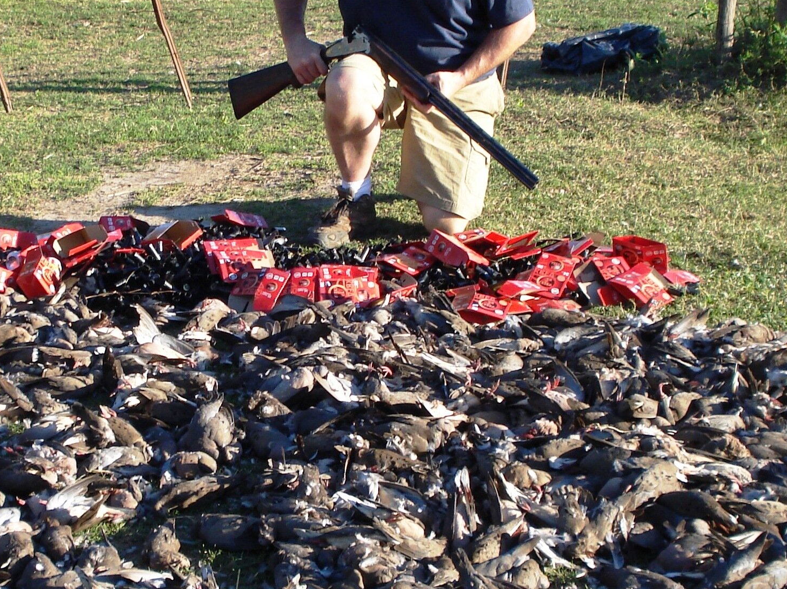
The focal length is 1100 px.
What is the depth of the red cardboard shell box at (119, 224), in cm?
542.2
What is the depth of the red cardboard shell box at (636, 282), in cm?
484.8
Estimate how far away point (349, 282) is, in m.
4.78
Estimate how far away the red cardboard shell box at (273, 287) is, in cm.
473.0
